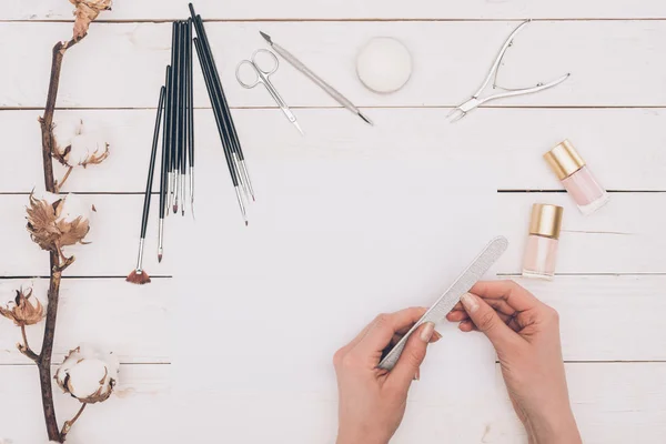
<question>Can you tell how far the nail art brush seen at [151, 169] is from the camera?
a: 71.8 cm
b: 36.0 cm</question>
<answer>a: 71.8 cm</answer>
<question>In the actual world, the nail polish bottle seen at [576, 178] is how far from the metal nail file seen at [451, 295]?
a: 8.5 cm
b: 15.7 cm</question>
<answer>b: 15.7 cm</answer>
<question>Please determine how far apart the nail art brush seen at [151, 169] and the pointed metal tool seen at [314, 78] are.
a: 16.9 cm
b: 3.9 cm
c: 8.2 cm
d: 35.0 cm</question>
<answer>a: 16.9 cm</answer>
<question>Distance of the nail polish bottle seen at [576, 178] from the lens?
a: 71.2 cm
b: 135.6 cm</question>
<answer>a: 71.2 cm</answer>
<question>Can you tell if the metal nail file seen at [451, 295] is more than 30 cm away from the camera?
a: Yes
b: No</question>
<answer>a: Yes</answer>
